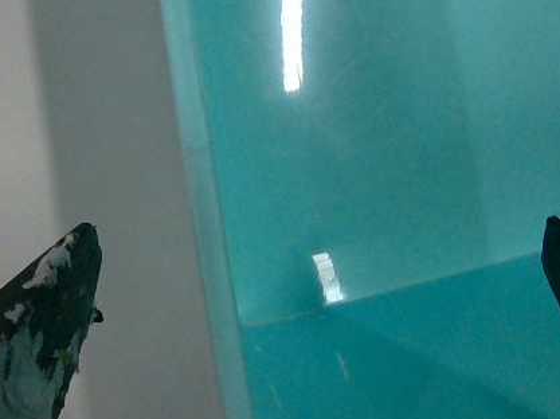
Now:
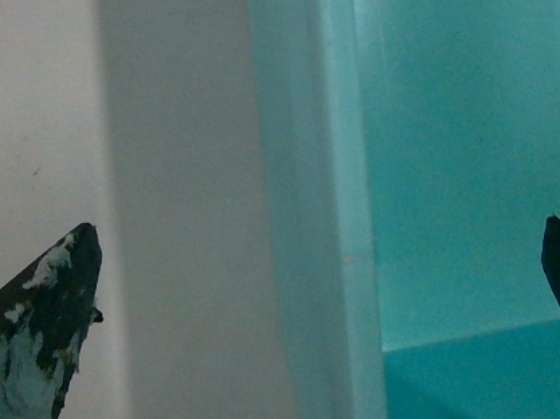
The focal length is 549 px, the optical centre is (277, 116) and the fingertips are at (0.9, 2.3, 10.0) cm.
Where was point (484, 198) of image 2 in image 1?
[399, 170]
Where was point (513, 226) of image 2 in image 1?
[425, 191]
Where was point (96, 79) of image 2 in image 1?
[33, 83]
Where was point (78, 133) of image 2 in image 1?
[19, 134]
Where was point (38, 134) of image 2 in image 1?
out of view
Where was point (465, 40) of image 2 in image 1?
[368, 28]
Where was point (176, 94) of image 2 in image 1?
[108, 93]
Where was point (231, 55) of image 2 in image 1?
[155, 54]
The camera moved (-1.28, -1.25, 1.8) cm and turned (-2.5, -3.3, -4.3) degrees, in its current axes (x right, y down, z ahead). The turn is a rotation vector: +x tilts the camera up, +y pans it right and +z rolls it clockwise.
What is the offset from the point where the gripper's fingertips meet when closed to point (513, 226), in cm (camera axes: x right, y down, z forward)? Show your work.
Same point in image 1: (425, 191)
Lens distortion: small
Corrected for the turn = (425, 191) rotated by (2.5, 3.3, 4.3) degrees = (453, 180)
Parallax in x = 453 − 513 = -60 px
Pixels from centre = 453 − 277 = 176 px
Depth = (focal length × move right − pixels from centre × move ahead) / parallax = (549 × (-1.28) − 176 × 1.8) / (-60) = (-702.72 − 316.8) / (-60) = -1019.52 / (-60) = 17.0 cm
Right of the camera = (x − centre x) × depth / focal length = (513 − 277) × 17.0 / 549 = 7.3 cm
Down from the camera = (y − centre y) × depth / focal length = (226 − 116) × 17.0 / 549 = 3.4 cm
Offset = (right, down, depth) − fingertips = (7.3, 3.4, 17.0) − (0.9, 2.3, 10.0) = (6.4, 1.1, 7.0) cm
Would closing now pinch that exact spot? no
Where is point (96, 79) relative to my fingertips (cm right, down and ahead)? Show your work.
Same point in image 1: (33, 83)
Lens distortion: small
Corrected for the turn = (33, 83) rotated by (2.5, 3.3, 4.3) degrees = (73, 43)
Parallax in y = 43 − 79 = -36 px
Pixels from centre = 43 − 116 = -73 px
Depth = (focal length × move down − pixels from centre × move ahead) / parallax = (549 × (-1.25) − (-73) × 1.8) / (-36) = (-686.25 − (-131.4)) / (-36) = -554.85 / (-36) = 15.4 cm
Right of the camera = (x − centre x) × depth / focal length = (96 − 277) × 15.4 / 549 = -5.1 cm
Down from the camera = (y − centre y) × depth / focal length = (79 − 116) × 15.4 / 549 = -1.0 cm
Offset = (right, down, depth) − fingertips = (-5.1, -1.0, 15.4) − (0.9, 2.3, 10.0) = (-6.0, -3.3, 5.4) cm
Would closing now pinch that exact spot? no
